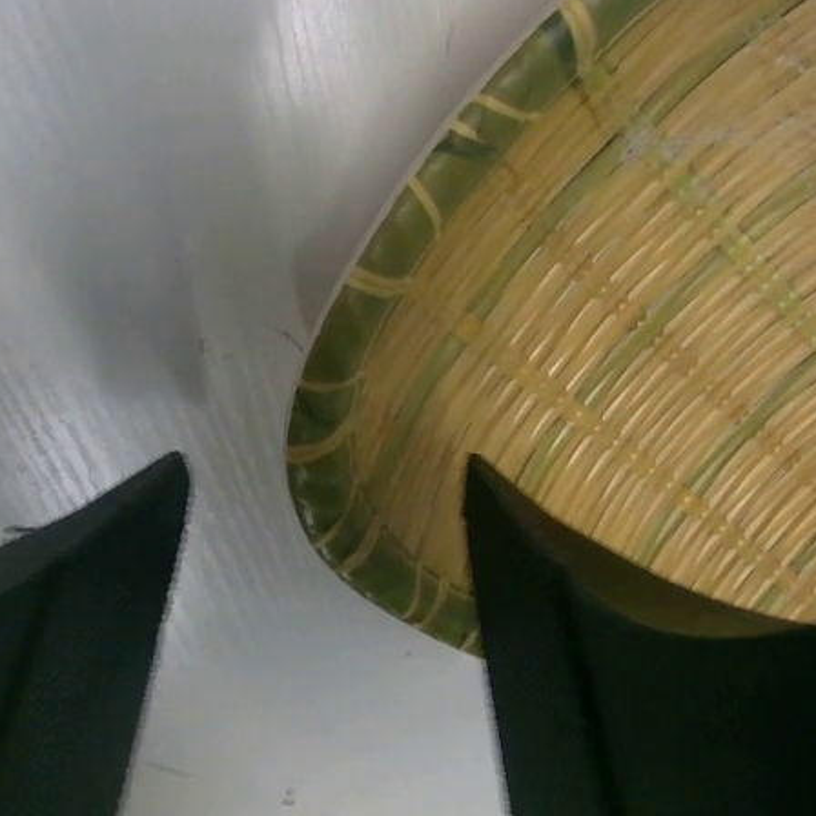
jaw tip to the rounded-square tray at (678, 306) distance: 0.086 metres
